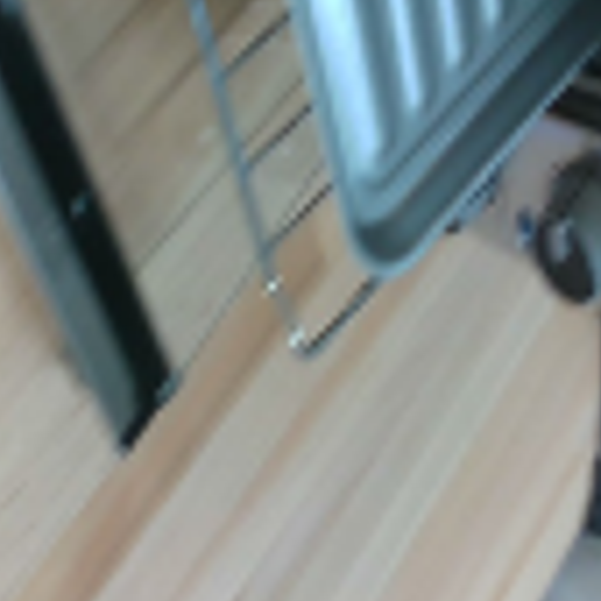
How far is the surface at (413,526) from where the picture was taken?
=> 546 millimeters
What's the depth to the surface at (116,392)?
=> 313 millimeters
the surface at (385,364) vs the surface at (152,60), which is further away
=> the surface at (385,364)
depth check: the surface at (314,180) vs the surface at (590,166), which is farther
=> the surface at (314,180)
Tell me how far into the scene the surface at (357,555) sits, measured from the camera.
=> 510 millimeters
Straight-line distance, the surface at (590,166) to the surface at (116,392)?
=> 194 millimeters
